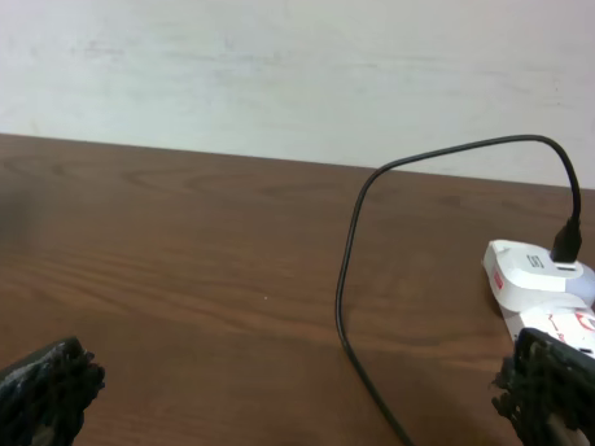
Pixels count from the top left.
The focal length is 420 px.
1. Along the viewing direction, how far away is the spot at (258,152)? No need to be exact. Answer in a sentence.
Measured from the camera, the spot at (258,152) is 64 cm away.
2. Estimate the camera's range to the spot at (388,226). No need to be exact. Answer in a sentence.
The spot at (388,226) lies at roughly 47 cm from the camera.
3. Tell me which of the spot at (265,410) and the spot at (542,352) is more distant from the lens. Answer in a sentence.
Seen from the camera, of the spot at (265,410) and the spot at (542,352) the further one is the spot at (265,410).
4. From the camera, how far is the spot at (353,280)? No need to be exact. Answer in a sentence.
The spot at (353,280) lies at roughly 38 cm from the camera.
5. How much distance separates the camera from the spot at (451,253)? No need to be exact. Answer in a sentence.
The spot at (451,253) appears at a camera distance of 42 cm.
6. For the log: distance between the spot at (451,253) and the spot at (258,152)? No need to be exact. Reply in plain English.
Straight-line distance, the spot at (451,253) to the spot at (258,152): 33 cm.
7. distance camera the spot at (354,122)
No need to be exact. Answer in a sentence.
The estimated depth of the spot at (354,122) from the camera is 59 cm.
